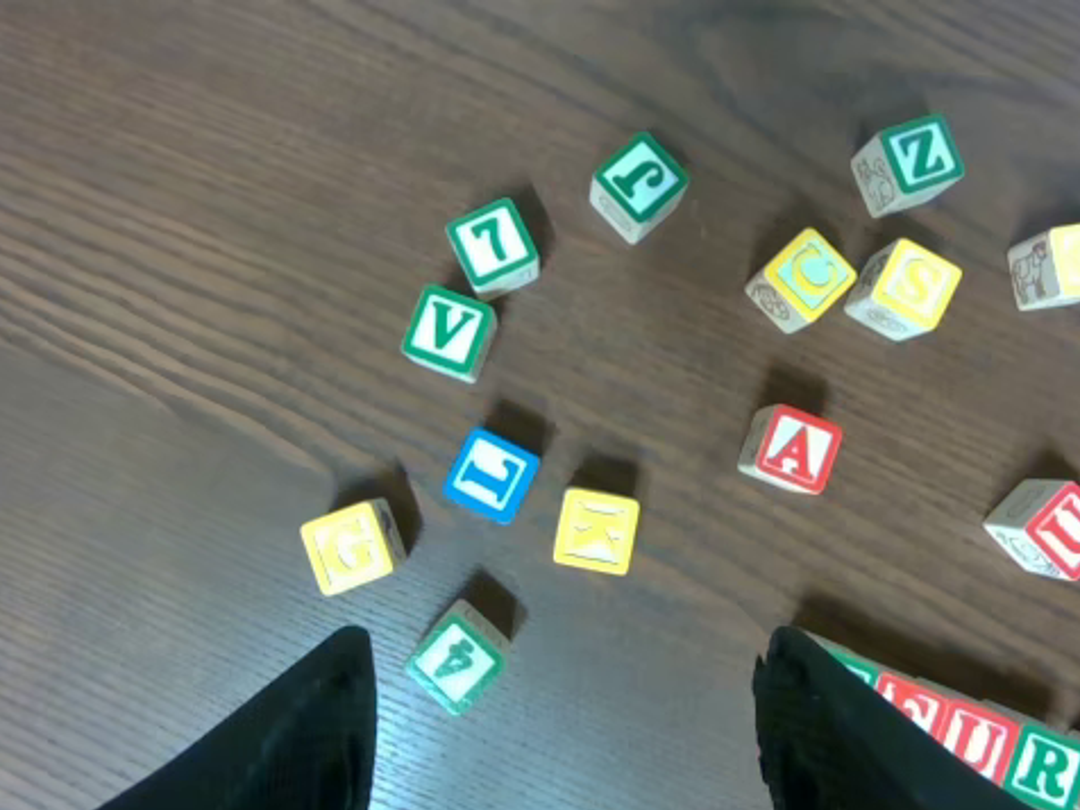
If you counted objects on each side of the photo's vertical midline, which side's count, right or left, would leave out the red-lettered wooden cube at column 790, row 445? Left.
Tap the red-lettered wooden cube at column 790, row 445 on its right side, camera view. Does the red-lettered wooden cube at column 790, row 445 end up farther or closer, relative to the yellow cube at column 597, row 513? Closer.
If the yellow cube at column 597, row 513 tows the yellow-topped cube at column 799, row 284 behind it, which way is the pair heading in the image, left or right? Left.
